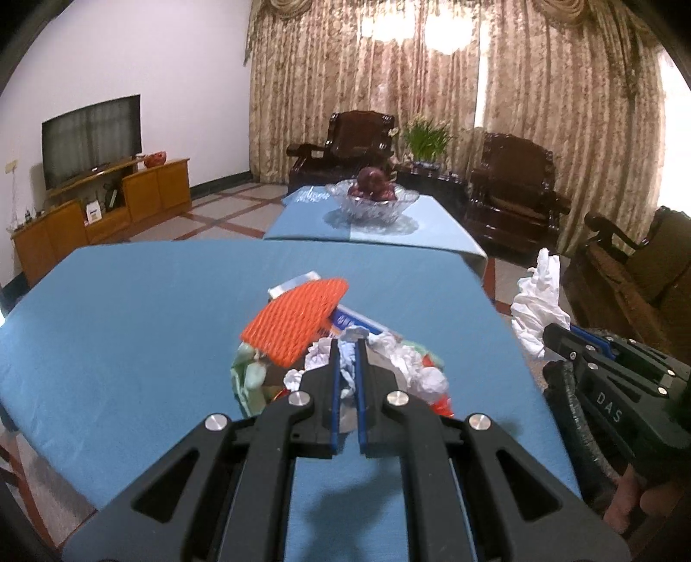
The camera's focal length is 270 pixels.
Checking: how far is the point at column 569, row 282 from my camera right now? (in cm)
The point at column 569, row 282 sits about 139.2 centimetres away.
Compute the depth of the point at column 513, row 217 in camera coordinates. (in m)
Close to 1.640 metres.
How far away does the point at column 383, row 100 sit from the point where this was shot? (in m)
Maybe 2.317 metres.
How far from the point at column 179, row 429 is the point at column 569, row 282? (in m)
I'd say 2.121 metres.
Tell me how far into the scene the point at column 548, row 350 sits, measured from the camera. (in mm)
Approximately 154 millimetres.
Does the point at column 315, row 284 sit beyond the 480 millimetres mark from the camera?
no
